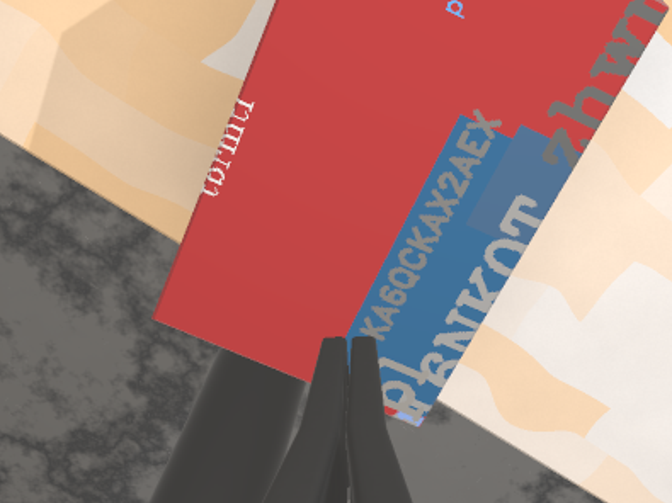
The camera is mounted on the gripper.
Could you work out the distance between the box at (404, 121) and the spot at (570, 80), in cm? Just the number.
3.6

Could you work out the distance between the spot at (313, 187) and the spot at (29, 114), in cm? Just the number.
10.7

Could you work out the distance between the spot at (380, 228) and the spot at (113, 92), in cm? Just the number.
9.9

